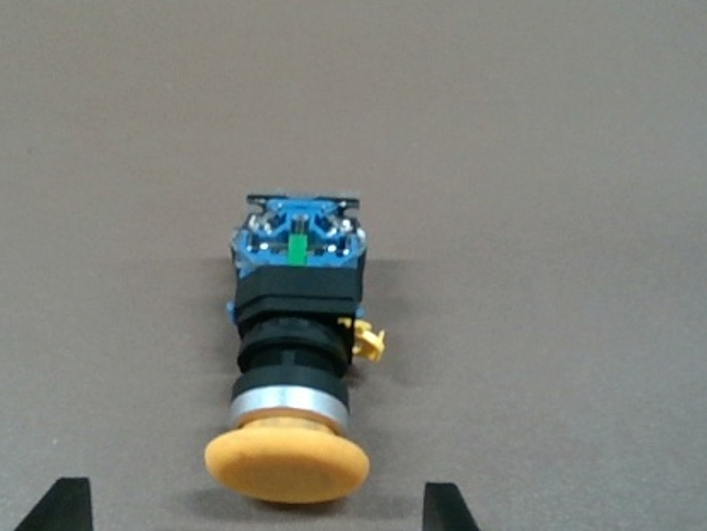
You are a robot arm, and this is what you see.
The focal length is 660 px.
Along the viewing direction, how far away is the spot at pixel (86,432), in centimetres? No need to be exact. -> That's 18 centimetres.
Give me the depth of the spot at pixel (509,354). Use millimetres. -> Close to 194 millimetres.
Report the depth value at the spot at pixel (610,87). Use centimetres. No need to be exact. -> Looks like 26 centimetres.
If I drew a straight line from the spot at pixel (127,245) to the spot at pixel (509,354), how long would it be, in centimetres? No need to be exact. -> It's about 12 centimetres.
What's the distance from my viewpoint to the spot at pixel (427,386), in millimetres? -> Around 187 millimetres.
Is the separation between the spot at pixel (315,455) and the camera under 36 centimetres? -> Yes.
